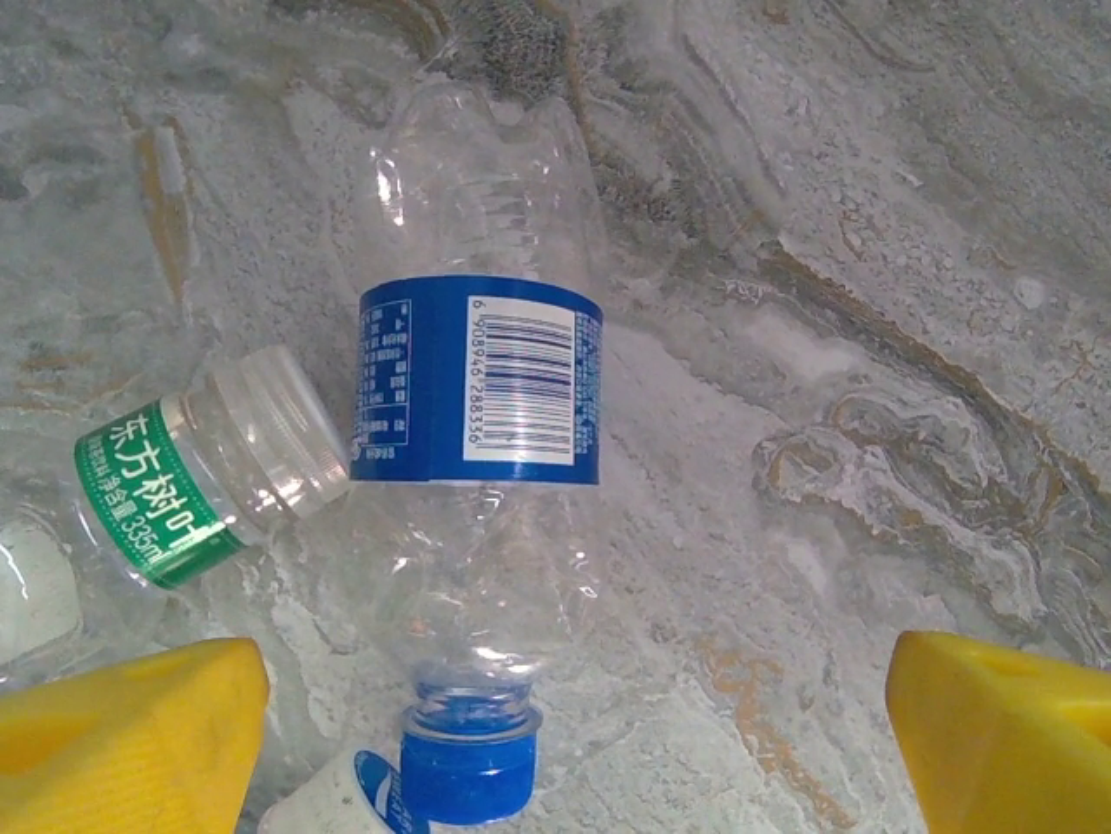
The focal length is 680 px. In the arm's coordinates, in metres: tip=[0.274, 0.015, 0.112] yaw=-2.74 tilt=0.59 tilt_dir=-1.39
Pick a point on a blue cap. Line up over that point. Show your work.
Blue cap: at (460, 781)
Going straight down, the gripper lands at: (522, 588)
Gap right in the image ≈ -0.016 m
Gap up in the image ≈ -0.035 m
Image right, in the arm's axes = (cos(yaw), sin(yaw)) = (cos(-2.74), sin(-2.74)) = (-0.920, -0.391)
Image up, in the arm's axes = (-sin(yaw), cos(yaw)) = (0.391, -0.920)
Move = gap right × image right + gap up × image up = -0.016 × (-0.920, -0.391) + (-0.035) × (0.391, -0.920) = (0.001, 0.038) m
Target = tip + move = (0.274, 0.015) + (0.001, 0.038) = (0.275, 0.053) m
Distance to move = √(0.001² + 0.038²) = 0.038 m
Lined up already (within 0.02 m)? 0.038 ≥ 0.02, so no
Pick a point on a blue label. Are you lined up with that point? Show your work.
Blue label: at (479, 369)
Going straight down, the gripper lands at: (522, 588)
Gap right in the image ≈ -0.013 m
Gap up in the image ≈ 0.050 m
Image right, in the arm's axes = (cos(yaw), sin(yaw)) = (cos(-2.74), sin(-2.74)) = (-0.920, -0.391)
Image up, in the arm's axes = (-sin(yaw), cos(yaw)) = (0.391, -0.920)
Move = gap right × image right + gap up × image up = -0.013 × (-0.920, -0.391) + 0.050 × (0.391, -0.920) = (0.032, -0.041) m
Target = tip + move = (0.274, 0.015) + (0.032, -0.041) = (0.306, -0.026) m
Distance to move = √(0.032² + (-0.041)²) = 0.052 m
Lined up (within 0.02 m)? 0.052 ≥ 0.02, so no
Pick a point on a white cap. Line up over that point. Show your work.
White cap: at (271, 400)
Going straight down, the gripper lands at: (522, 588)
Gap right in the image ≈ -0.058 m
Gap up in the image ≈ 0.046 m
Image right, in the arm's axes = (cos(yaw), sin(yaw)) = (cos(-2.74), sin(-2.74)) = (-0.920, -0.391)
Image up, in the arm's axes = (-sin(yaw), cos(yaw)) = (0.391, -0.920)
Move = gap right × image right + gap up × image up = -0.058 × (-0.920, -0.391) + 0.046 × (0.391, -0.920) = (0.071, -0.020) m
Target = tip + move = (0.274, 0.015) + (0.071, -0.020) = (0.345, -0.005) m
Distance to move = √(0.071² + (-0.020)²) = 0.074 m
Lined up already (within 0.02 m)? 0.074 ≥ 0.02, so no
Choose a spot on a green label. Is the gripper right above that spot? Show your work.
Green label: at (144, 496)
Going straight down, the gripper lands at: (522, 588)
Gap right in the image ≈ -0.081 m
Gap up in the image ≈ 0.025 m
Image right, in the arm's axes = (cos(yaw), sin(yaw)) = (cos(-2.74), sin(-2.74)) = (-0.920, -0.391)
Image up, in the arm's axes = (-sin(yaw), cos(yaw)) = (0.391, -0.920)
Move = gap right × image right + gap up × image up = -0.081 × (-0.920, -0.391) + 0.025 × (0.391, -0.920) = (0.084, 0.009) m
Target = tip + move = (0.274, 0.015) + (0.084, 0.009) = (0.358, 0.024) m
Distance to move = √(0.084² + 0.009²) = 0.084 m
Lined up (within 0.02 m)? 0.084 ≥ 0.02, so no
